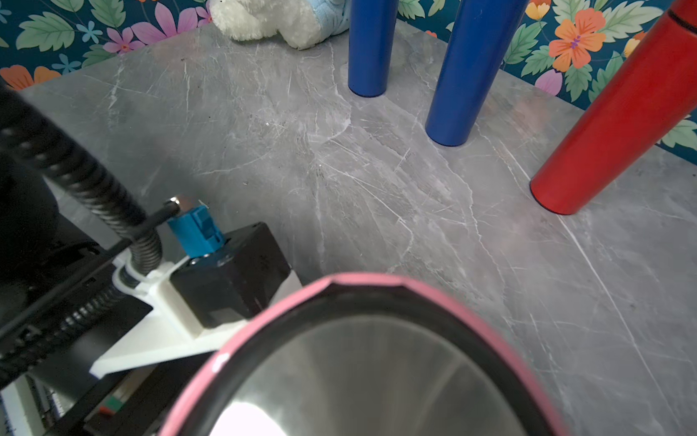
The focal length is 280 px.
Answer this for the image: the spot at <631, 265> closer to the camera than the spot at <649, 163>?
yes
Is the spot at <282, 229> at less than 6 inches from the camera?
no
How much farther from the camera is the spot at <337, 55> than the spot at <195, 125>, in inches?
around 4.3 inches
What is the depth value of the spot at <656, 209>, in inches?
around 13.8 inches
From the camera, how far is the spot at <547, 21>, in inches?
around 17.9 inches
